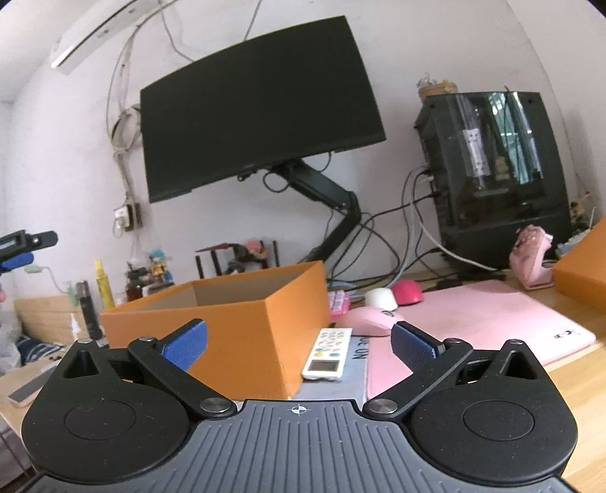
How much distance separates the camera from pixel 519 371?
0.063 meters

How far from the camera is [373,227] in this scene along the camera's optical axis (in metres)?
0.783

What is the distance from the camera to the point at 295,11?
0.747 meters

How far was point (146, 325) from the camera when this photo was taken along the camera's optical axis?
0.310 meters

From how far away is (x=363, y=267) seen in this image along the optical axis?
806 mm

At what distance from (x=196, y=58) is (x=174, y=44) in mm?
182

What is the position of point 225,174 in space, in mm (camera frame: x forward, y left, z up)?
(606, 161, 179)

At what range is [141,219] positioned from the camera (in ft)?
3.236

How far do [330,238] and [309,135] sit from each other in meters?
0.317

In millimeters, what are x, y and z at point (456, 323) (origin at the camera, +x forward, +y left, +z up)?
(367, -234, -101)

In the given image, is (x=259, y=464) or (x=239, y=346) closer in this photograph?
(x=259, y=464)

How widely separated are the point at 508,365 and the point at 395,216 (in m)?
0.745

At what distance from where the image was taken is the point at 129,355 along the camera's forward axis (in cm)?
7.5

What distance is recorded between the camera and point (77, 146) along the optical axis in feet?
3.475

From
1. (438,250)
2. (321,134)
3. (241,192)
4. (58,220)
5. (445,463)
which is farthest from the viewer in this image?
(58,220)

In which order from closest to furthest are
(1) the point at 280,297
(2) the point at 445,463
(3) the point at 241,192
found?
(2) the point at 445,463, (1) the point at 280,297, (3) the point at 241,192

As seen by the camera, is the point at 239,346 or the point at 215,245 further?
the point at 215,245

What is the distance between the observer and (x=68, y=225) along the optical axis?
1.127 meters

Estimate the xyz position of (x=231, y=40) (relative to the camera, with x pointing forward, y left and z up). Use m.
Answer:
(0.813, 0.245, 0.786)

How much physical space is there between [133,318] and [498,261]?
704mm

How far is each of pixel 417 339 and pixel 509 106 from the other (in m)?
0.728

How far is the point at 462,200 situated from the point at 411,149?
254mm
